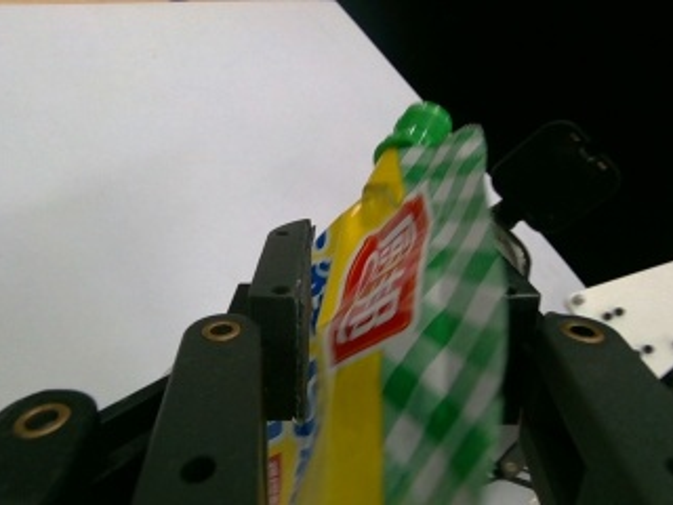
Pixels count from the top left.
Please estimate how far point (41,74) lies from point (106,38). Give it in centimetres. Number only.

6.8

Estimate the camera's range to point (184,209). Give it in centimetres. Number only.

29.5

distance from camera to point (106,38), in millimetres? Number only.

331

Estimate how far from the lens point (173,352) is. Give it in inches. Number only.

9.6

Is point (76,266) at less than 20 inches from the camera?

Yes

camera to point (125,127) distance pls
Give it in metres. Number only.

0.300

